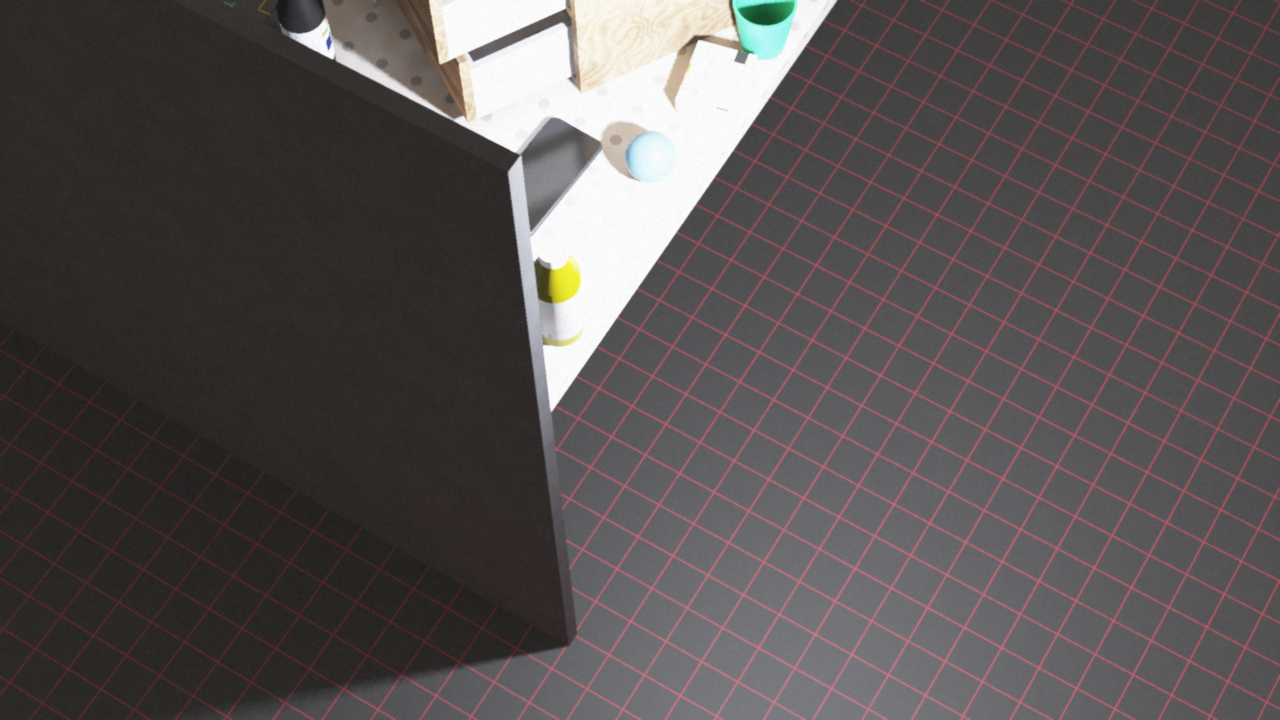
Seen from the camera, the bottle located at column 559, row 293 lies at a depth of 7.4 ft.
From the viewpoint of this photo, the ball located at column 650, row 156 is 7.9 ft away.
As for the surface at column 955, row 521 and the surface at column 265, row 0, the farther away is the surface at column 955, row 521.
